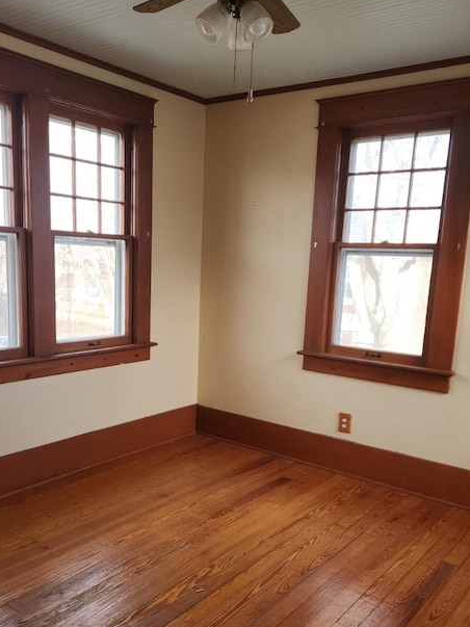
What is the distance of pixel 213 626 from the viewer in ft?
6.99

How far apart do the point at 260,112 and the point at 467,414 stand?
8.25 feet

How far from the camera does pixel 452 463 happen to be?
136 inches

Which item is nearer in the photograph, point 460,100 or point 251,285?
point 460,100

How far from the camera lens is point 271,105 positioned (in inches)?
162

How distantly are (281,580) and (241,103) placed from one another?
129 inches

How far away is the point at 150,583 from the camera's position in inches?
94.1

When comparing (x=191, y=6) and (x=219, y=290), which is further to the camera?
(x=219, y=290)

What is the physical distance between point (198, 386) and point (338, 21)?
2.78 meters

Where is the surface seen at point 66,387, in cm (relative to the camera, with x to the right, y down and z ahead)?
(-109, 48, 351)

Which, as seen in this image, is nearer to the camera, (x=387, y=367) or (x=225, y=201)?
(x=387, y=367)

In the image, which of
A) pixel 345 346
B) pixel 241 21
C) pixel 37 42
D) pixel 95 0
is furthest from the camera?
pixel 345 346

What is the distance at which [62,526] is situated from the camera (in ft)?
9.43

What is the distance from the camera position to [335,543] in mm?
2859

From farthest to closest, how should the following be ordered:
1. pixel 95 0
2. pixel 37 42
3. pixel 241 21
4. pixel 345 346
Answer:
pixel 345 346 → pixel 37 42 → pixel 95 0 → pixel 241 21

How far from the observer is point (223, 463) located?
3.95m

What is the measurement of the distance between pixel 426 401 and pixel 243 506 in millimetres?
1338

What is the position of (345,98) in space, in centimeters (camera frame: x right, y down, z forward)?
(71, -139, 378)

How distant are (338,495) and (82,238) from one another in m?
2.33

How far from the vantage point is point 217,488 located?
138 inches

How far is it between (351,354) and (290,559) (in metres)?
1.59

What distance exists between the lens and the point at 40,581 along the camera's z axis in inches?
92.6

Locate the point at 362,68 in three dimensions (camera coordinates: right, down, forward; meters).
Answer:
(0.78, -1.50, 3.61)
